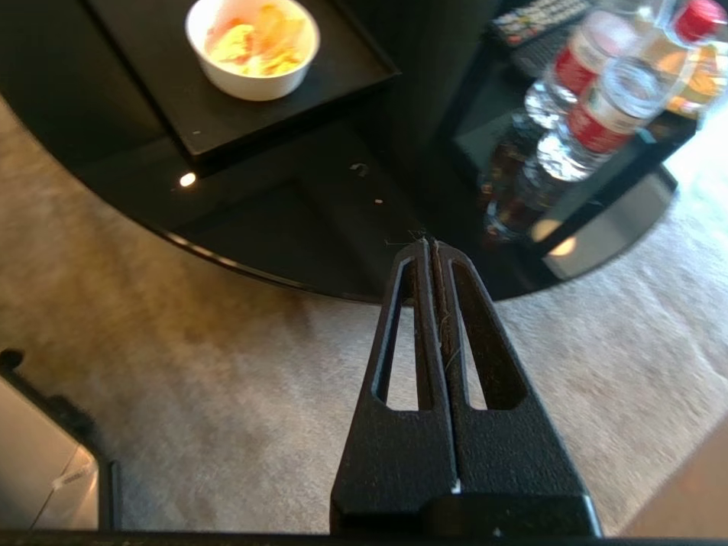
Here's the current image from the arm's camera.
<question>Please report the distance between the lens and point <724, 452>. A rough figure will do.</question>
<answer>Maybe 96 cm.</answer>
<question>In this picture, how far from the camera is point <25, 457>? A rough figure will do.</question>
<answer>Its depth is about 59 cm.</answer>
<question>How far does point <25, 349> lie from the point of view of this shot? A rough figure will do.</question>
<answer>Depth: 80 cm.</answer>
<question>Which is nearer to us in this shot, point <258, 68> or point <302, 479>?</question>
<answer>That's point <258, 68>.</answer>
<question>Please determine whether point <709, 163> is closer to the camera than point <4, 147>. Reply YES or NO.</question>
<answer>NO</answer>
